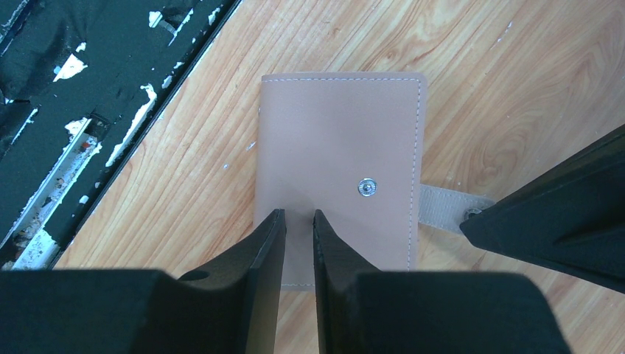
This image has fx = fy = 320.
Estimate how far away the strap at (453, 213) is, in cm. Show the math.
True span ~ 2.2 cm
Opposite edges: (450, 231), (458, 191)
Apparent span = sqrt((458 - 450)**2 + (231 - 191)**2) = 41 px
Depth = focal length * true span / apparent span = 320 * 2.2 / 41 = 17.2 cm
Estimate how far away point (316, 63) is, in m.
0.16
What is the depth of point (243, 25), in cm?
15.1
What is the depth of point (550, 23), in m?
0.18
